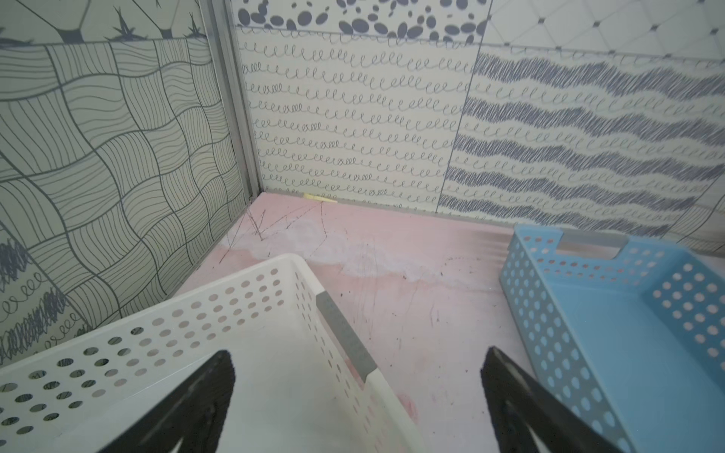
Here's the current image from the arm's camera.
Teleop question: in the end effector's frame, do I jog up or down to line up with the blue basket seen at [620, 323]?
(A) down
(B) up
A
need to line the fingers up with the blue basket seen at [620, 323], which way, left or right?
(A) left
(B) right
B
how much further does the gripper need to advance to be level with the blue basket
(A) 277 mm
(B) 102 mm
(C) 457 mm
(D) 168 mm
D
